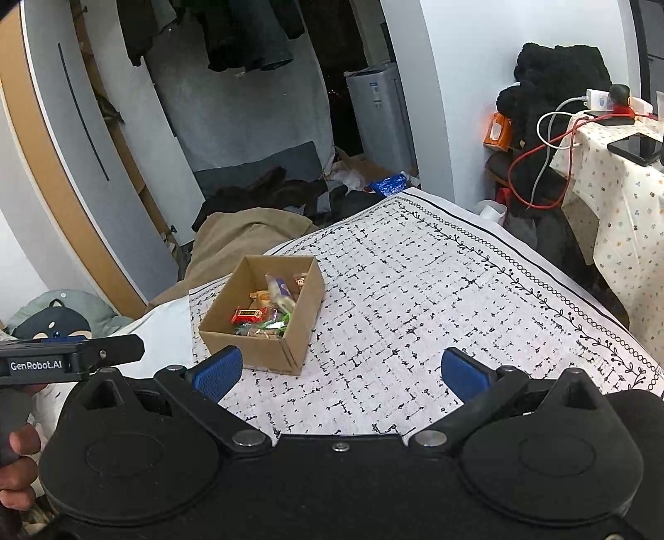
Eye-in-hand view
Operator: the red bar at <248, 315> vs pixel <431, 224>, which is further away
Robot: pixel <431, 224>
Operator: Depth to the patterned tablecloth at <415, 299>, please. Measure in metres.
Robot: 0.525
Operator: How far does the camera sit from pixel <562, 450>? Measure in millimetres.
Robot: 42
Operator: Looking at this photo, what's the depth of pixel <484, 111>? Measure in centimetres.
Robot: 95.9
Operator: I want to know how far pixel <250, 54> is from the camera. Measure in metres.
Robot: 1.109
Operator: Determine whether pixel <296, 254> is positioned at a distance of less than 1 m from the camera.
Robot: yes
